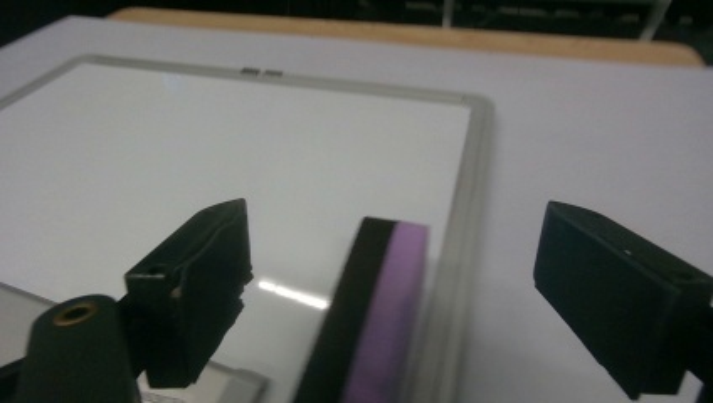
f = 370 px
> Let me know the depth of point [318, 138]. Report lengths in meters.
0.276
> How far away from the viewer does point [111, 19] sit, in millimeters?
528
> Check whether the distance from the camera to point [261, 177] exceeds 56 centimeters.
No
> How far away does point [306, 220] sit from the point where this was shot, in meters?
0.223
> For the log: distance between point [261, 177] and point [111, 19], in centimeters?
47.2
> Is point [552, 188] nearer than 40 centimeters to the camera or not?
Yes
